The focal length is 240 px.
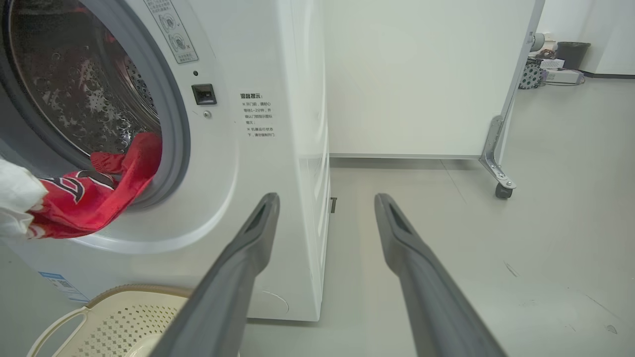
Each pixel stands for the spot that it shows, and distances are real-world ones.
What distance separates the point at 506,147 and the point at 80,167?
1.44 metres

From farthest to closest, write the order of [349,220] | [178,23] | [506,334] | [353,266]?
[349,220]
[353,266]
[506,334]
[178,23]

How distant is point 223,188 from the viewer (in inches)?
12.20

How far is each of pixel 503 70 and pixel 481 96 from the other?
9.0cm

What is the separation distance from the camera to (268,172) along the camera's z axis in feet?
0.91

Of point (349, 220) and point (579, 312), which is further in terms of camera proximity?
point (349, 220)

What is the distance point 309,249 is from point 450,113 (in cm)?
73.9

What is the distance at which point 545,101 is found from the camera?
164.5 centimetres

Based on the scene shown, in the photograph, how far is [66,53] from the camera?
0.48 metres

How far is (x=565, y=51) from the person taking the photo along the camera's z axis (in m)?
2.49

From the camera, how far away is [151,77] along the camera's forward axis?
0.804 feet

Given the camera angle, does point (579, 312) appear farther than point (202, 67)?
Yes

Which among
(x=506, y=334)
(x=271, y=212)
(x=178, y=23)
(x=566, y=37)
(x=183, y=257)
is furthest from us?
(x=566, y=37)

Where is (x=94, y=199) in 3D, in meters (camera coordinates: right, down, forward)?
(-0.270, 0.003, 0.289)

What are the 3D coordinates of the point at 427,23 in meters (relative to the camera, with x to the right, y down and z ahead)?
(0.318, -0.499, 0.677)

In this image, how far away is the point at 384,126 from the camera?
85.7 centimetres

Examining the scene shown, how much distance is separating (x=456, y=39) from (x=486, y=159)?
1.394ft

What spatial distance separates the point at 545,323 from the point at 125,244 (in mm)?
789

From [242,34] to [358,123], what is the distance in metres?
0.70

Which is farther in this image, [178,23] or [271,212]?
[178,23]

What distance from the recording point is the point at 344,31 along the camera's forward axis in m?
0.71

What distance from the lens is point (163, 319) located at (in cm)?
45.4

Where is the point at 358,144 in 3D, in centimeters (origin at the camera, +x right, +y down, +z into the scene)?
(15.9, -20.1, 90.7)
